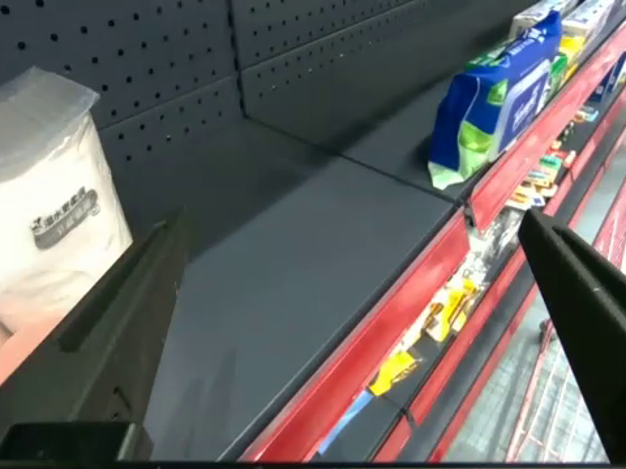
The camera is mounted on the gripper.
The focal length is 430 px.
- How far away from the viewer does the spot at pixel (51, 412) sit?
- around 2.7 inches
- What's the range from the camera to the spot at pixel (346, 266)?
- around 13.7 inches
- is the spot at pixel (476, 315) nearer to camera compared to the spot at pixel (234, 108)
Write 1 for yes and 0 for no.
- 0
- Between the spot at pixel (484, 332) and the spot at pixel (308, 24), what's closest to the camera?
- the spot at pixel (308, 24)
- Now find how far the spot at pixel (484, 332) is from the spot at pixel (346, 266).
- around 39.7 inches
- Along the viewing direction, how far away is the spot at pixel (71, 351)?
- around 3.3 inches
